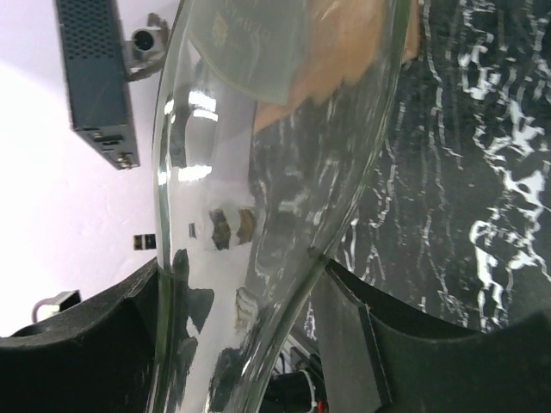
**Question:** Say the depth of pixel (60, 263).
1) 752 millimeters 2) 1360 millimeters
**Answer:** 1)

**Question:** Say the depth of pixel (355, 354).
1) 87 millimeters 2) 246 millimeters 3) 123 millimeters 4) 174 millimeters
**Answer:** 1)

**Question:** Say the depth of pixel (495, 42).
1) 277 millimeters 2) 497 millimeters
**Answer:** 1)

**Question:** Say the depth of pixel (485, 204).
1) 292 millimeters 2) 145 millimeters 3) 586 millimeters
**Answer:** 1)

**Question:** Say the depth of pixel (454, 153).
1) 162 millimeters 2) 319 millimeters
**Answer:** 2)

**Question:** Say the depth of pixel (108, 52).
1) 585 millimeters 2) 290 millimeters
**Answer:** 2)

